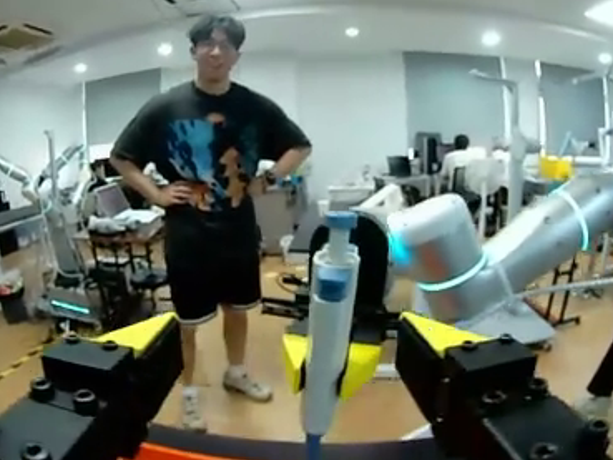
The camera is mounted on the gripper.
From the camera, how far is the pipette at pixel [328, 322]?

about 0.19 m

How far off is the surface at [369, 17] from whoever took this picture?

about 3.17 m

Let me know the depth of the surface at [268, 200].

about 3.65 m

